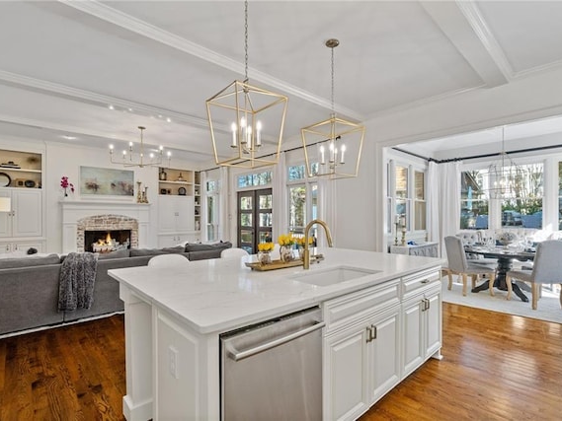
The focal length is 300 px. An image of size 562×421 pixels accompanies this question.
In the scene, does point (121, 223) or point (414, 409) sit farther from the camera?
point (121, 223)

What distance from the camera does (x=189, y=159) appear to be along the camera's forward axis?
8592 millimetres

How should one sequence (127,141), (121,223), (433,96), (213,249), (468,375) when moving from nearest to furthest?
(468,375)
(433,96)
(213,249)
(127,141)
(121,223)

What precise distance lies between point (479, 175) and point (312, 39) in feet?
19.9

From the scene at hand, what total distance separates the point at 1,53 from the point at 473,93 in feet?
17.1

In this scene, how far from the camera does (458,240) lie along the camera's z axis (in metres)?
5.06

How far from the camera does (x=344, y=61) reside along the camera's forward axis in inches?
122

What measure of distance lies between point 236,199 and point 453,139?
5.12 meters

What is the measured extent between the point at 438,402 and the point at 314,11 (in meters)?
3.04

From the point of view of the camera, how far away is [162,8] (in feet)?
7.35

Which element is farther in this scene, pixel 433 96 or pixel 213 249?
pixel 213 249

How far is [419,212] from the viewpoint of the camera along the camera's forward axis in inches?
264

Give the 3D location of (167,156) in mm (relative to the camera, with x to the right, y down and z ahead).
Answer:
(-3091, -1475, 8135)

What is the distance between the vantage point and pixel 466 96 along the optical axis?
395cm

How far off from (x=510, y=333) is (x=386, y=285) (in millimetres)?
2434

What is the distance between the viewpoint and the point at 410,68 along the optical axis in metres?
3.31

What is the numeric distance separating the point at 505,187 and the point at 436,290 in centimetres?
483

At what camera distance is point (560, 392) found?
2351 mm

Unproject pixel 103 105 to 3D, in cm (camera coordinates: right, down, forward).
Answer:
(-240, -141, 402)

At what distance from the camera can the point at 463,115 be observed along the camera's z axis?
13.1 feet

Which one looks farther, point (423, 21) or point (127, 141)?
point (127, 141)

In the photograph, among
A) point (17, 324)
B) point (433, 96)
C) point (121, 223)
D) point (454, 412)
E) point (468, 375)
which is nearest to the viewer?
point (454, 412)

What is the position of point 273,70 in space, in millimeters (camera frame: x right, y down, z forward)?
(-88, -1511, 3257)
